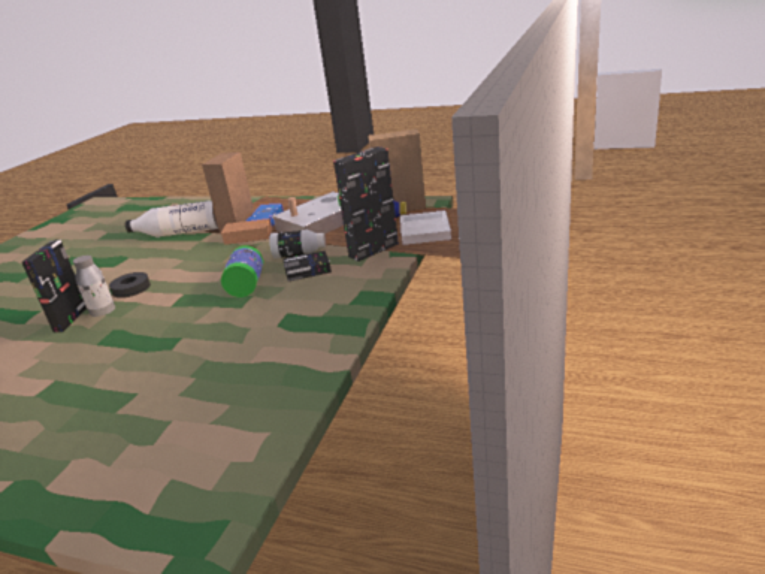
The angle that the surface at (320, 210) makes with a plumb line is 86°.
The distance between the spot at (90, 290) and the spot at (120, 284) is 90 millimeters.
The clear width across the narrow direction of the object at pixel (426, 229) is 81 millimeters.
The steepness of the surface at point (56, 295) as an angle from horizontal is 89°.
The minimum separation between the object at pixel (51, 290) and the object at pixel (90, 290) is 13 millimeters.
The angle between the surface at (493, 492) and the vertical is 0°.
